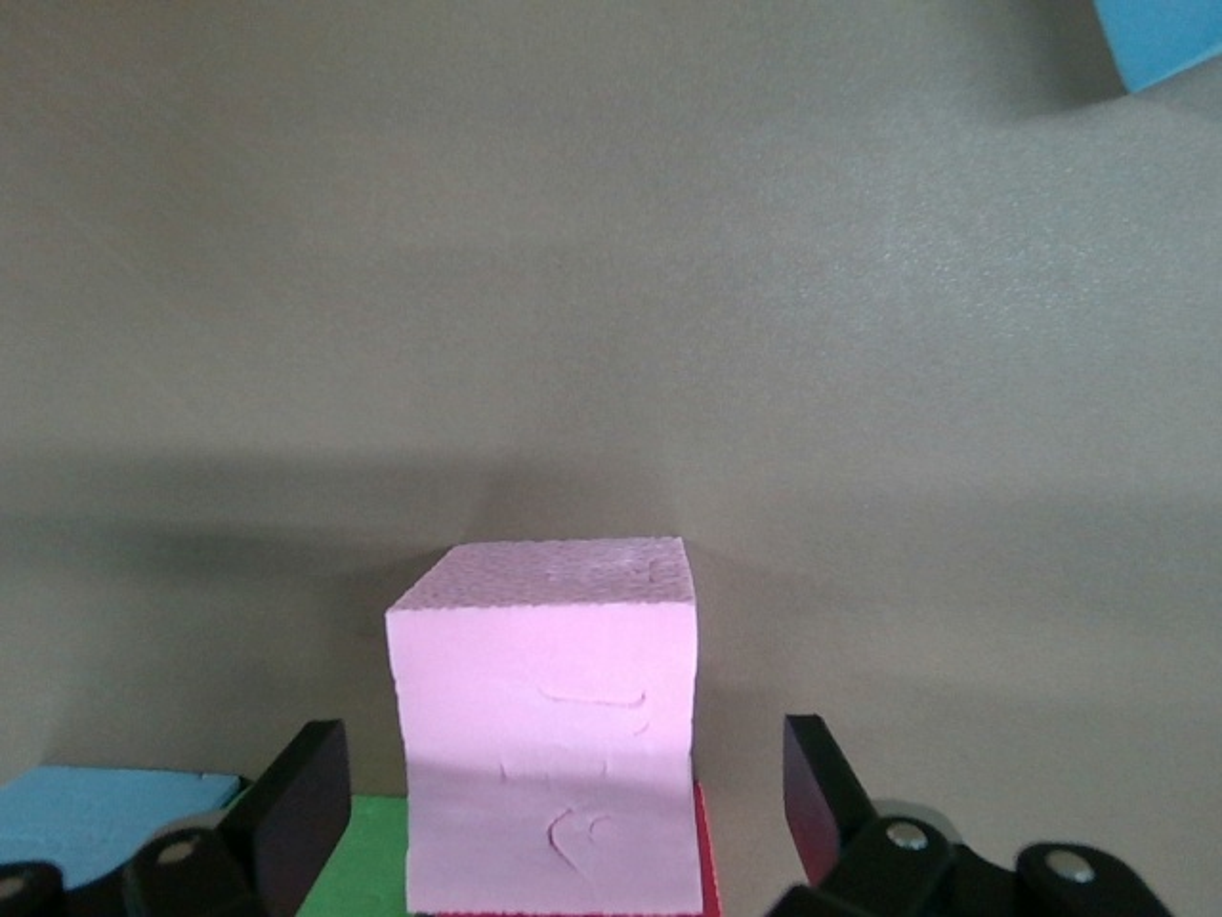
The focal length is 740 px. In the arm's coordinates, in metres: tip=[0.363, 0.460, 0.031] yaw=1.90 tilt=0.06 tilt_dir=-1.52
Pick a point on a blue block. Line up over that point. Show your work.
Blue block: at (83, 820)
Going straight down, the gripper lands at: (567, 730)
Offset right in the image ≈ -0.125 m
Offset up in the image ≈ -0.031 m
Image right, in the arm's axes = (cos(yaw), sin(yaw)) = (cos(1.90), sin(1.90)) = (-0.323, 0.946)
Image up, in the arm's axes = (-sin(yaw), cos(yaw)) = (-0.946, -0.323)
Move = offset right · image right + offset up · image up = -0.125 · (-0.323, 0.946) + (-0.031) · (-0.946, -0.323) = (0.070, -0.108) m
New position = tip + move = (0.363, 0.460) + (0.070, -0.108) = (0.433, 0.352) m
Length of the move = √(0.070² + (-0.108)²) = 0.129 m
Lined up before the move (within 0.02 m)? 0.129 ≥ 0.02, so no
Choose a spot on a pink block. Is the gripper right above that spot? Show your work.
Pink block: at (545, 654)
Going straight down, the gripper lands at: (567, 730)
Offset right in the image ≈ 0.000 m
Offset up in the image ≈ 0.028 m
Image right, in the arm's axes = (cos(yaw), sin(yaw)) = (cos(1.90), sin(1.90)) = (-0.323, 0.946)
Image up, in the arm's axes = (-sin(yaw), cos(yaw)) = (-0.946, -0.323)
Move = offset right · image right + offset up · image up = 0.000 · (-0.323, 0.946) + 0.028 · (-0.946, -0.323) = (-0.026, -0.009) m
New position = tip + move = (0.363, 0.460) + (-0.026, -0.009) = (0.337, 0.451) m
Length of the move = √((-0.026)² + (-0.009)²) = 0.028 m
Lined up (within 0.02 m)? 0.028 ≥ 0.02, so no
